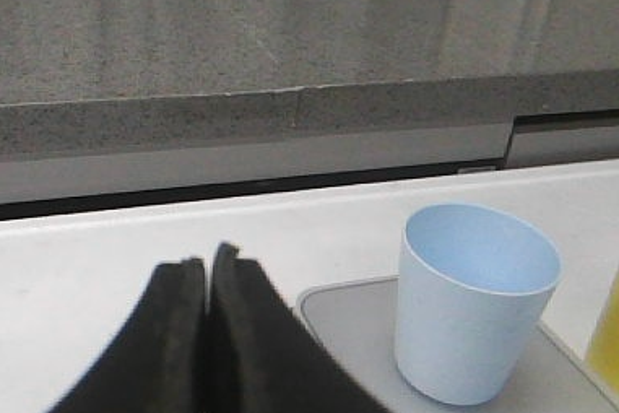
What's the physical length of the cup in centimeters? Digits only.
9.7
Ignore everything else; how wide is the cup in centimeters? Digits only.
6.6
